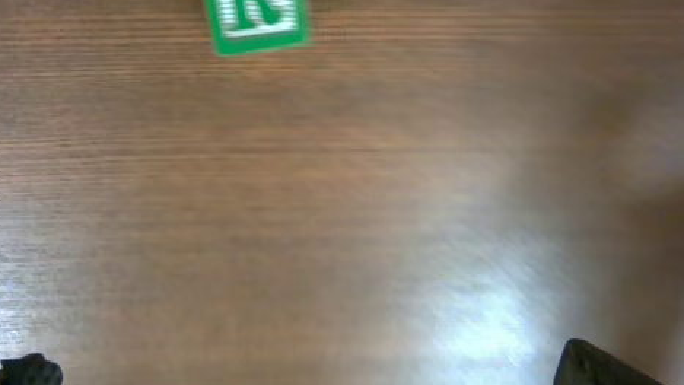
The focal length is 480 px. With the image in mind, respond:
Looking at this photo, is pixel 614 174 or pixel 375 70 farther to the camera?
pixel 614 174

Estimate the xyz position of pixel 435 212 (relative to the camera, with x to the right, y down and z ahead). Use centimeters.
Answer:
(4.2, 0.9, 22.1)

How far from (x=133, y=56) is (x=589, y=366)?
0.580ft

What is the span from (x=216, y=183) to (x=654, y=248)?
0.213 m

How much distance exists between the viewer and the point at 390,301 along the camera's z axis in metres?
0.234

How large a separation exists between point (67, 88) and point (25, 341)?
127mm

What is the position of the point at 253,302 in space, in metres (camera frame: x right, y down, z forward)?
(-0.043, 0.053, 0.223)

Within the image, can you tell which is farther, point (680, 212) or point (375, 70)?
point (680, 212)

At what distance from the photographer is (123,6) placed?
17.3 cm

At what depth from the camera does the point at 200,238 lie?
8.19 inches

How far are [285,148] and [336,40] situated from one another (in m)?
0.048

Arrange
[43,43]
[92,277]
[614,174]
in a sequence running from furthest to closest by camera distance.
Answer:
[614,174], [92,277], [43,43]

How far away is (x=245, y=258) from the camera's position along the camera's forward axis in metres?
0.215

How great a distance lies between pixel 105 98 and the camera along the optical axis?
0.599 ft

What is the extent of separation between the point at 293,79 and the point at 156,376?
163 millimetres

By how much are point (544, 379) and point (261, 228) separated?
0.178 metres

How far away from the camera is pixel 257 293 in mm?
222

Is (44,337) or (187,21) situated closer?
(187,21)

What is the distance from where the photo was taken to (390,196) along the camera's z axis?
0.705ft

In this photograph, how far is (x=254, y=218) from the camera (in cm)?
20.9

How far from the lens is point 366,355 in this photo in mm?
243

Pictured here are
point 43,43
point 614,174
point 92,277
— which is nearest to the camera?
point 43,43

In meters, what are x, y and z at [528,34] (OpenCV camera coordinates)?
(0.074, -0.063, 0.201)
